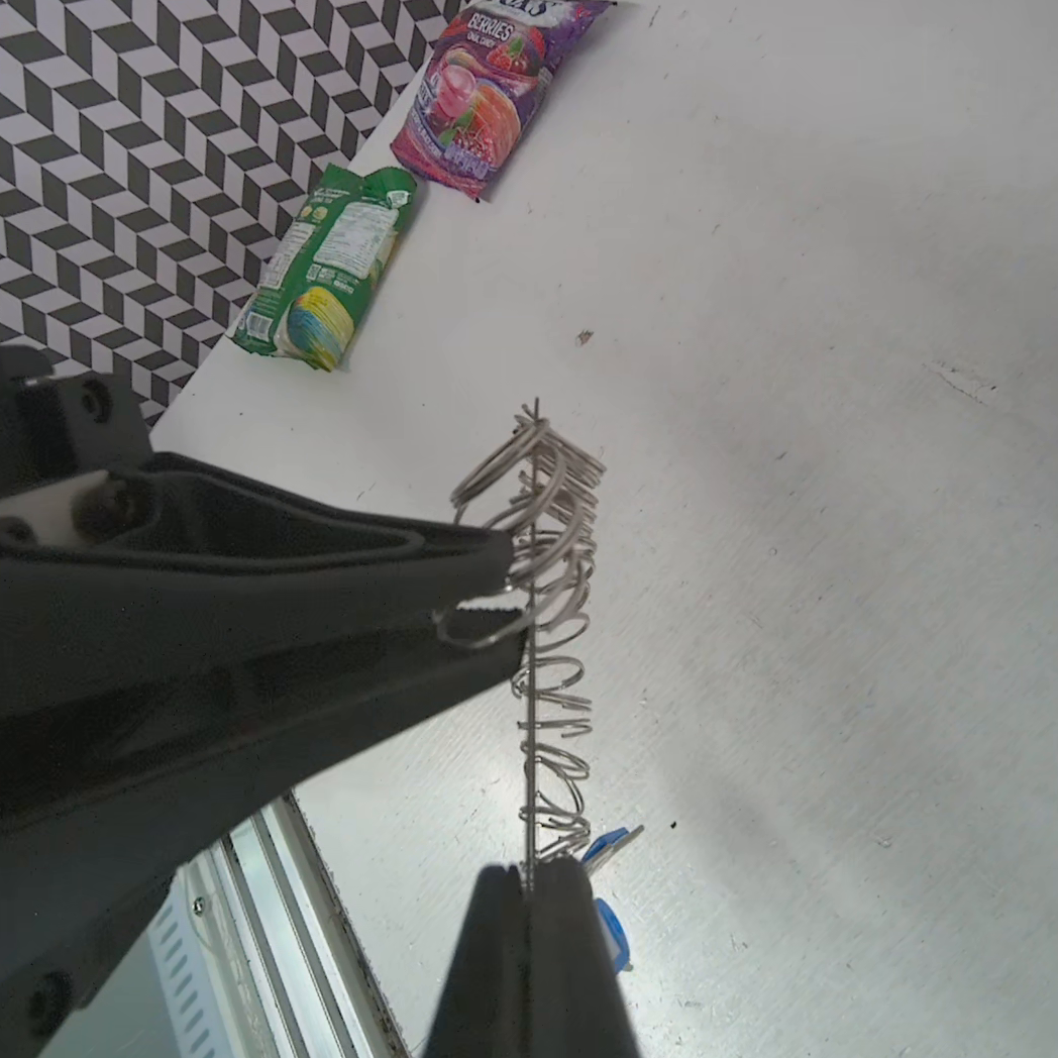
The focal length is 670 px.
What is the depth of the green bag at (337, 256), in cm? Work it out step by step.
True span ≈ 16.4 cm
Edges: (283, 356), (387, 167)
Apparent span = √((387 - 283)² + (356 - 167)²) = 216 px
Distance from the camera = focal length × true span / apparent span = 670 × 16.4 / 216 = 50.9 cm
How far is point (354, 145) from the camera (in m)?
0.602
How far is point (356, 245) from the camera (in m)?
0.515
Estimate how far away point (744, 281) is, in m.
0.369
